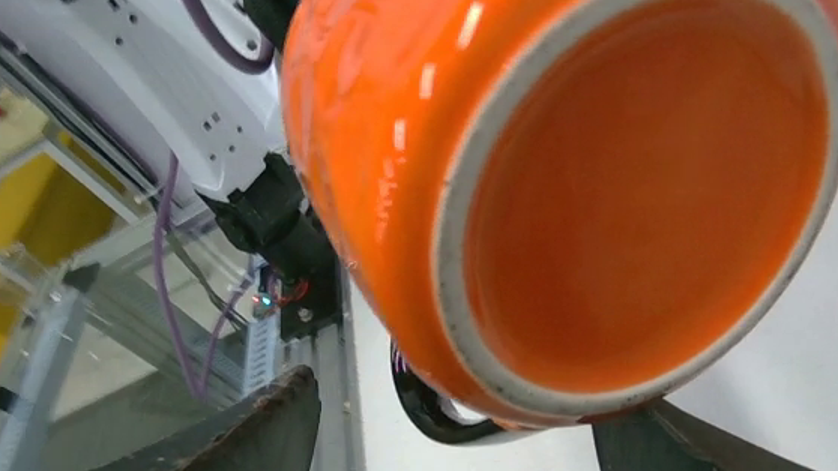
Is the salmon mug at column 569, row 152 rightward of where the gripper currently is?
A. Yes
B. No
A. Yes

